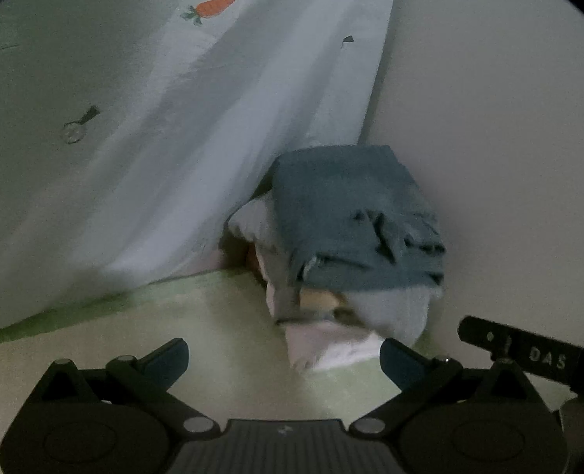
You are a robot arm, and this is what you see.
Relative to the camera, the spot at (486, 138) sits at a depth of 0.37 m.
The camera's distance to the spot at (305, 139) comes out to 0.48 m.
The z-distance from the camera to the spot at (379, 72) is 0.50 m.
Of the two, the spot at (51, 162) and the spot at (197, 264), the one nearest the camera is the spot at (51, 162).
